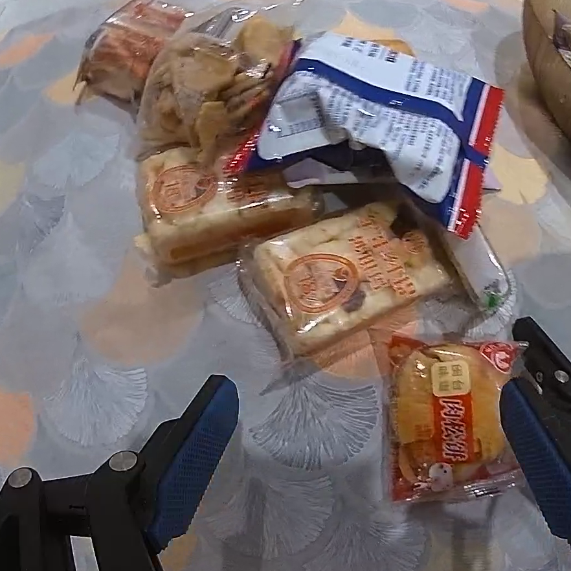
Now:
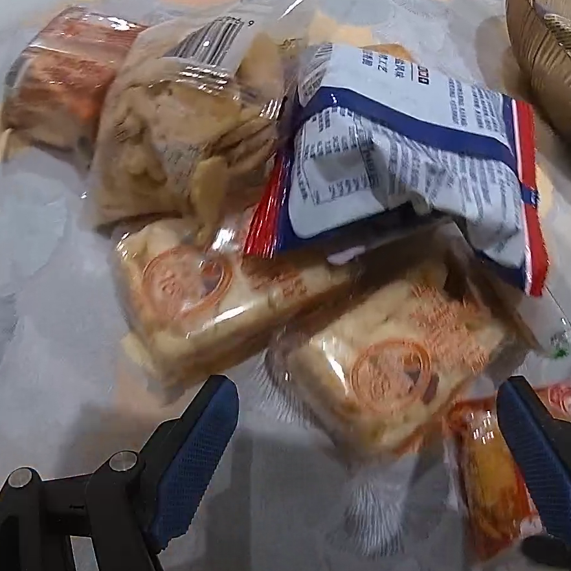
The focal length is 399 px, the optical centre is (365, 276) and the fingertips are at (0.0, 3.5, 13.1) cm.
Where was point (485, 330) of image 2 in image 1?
[423, 269]
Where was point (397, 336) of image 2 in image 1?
[334, 253]
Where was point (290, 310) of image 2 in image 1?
[254, 219]
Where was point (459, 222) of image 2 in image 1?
[384, 158]
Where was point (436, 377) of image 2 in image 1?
[361, 292]
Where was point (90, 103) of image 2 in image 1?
[146, 66]
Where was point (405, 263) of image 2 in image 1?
[361, 203]
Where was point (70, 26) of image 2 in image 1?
[140, 9]
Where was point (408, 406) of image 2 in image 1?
[329, 308]
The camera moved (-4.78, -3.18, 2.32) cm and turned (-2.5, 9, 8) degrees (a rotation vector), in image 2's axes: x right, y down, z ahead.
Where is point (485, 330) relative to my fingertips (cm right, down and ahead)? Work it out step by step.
Match in image 1: (423, 269)
Lens distortion: small
Corrected for the turn = (423, 269) rotated by (2.5, -9, -8) degrees = (357, 248)
Shift in x = 357 - 485 = -128 px
Pixels from centre = 357 - 365 = -8 px
Depth = (focal length × move right - pixels from centre × move ahead) / shift = (399 × (-4.78) - (-8) × 2.32) / (-128) = (-1907.22 - (-18.56)) / (-128) = -1888.66 / (-128) = 14.8 cm
Right of the camera ≈ 4.6 cm
Down from the camera ≈ 2.1 cm
From the fingertips = (right, down, depth) - fingertips = (4.6, 2.1, 14.8) - (0.0, 3.5, 13.1) = (4.6, -1.4, 1.7) cm
Between the fingers? no
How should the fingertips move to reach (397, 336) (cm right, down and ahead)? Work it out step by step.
Match in image 1: (334, 253)
Lens distortion: small
Corrected for the turn = (334, 253) rotated by (2.5, -9, -8) degrees = (265, 244)
Shift in x = 265 - 397 = -132 px
Pixels from centre = 265 - 365 = -100 px
Depth = (focal length × move right - pixels from centre × move ahead) / shift = (399 × (-4.78) - (-100) × 2.32) / (-132) = (-1907.22 - (-232)) / (-132) = -1675.22 / (-132) = 12.7 cm
Right of the camera = (x - centre x) × depth / focal length = (397 - 365) × 12.7 / 399 = 1.0 cm
Down from the camera = (y - centre y) × depth / focal length = (336 - 276) × 12.7 / 399 = 1.9 cm
From the fingertips = (right, down, depth) - fingertips = (1.0, 1.9, 12.7) - (0.0, 3.5, 13.1) = (1.0, -1.6, -0.4) cm
Between the fingers? maybe
